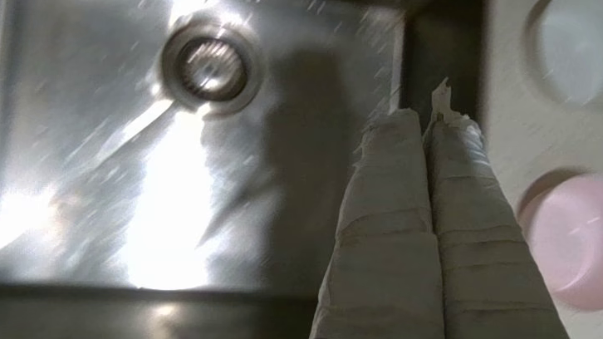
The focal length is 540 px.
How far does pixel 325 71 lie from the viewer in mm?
670

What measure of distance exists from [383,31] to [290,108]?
15.5 cm

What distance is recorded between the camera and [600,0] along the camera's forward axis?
0.478 m

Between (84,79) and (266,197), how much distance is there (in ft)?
0.807

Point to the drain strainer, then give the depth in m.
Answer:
(210, 65), 0.656 m

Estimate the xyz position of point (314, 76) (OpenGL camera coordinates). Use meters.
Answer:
(0.018, 0.115, -0.669)

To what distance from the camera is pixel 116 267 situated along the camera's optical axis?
62.5cm

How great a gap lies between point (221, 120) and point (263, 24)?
0.131 metres

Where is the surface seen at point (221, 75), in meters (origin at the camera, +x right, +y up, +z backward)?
(-0.093, 0.112, -0.655)

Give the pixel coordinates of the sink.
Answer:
[85, 211]

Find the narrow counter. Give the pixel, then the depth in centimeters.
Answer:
[505, 135], 46.1 centimeters

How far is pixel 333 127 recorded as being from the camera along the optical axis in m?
0.662

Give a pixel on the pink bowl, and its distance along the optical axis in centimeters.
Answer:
(586,240), 46.1 centimeters

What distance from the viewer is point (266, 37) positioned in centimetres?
66.7

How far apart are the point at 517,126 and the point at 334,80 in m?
0.267

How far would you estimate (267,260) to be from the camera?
2.100ft

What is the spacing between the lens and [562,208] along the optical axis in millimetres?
460

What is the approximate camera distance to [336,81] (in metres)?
0.669
